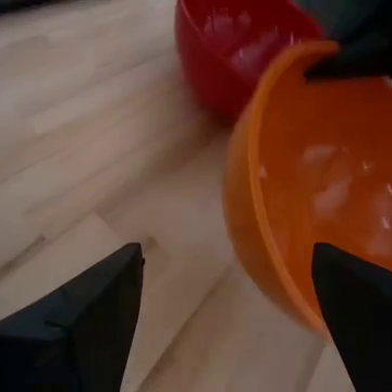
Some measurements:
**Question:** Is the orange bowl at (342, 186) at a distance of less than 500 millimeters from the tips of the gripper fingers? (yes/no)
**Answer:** Yes.

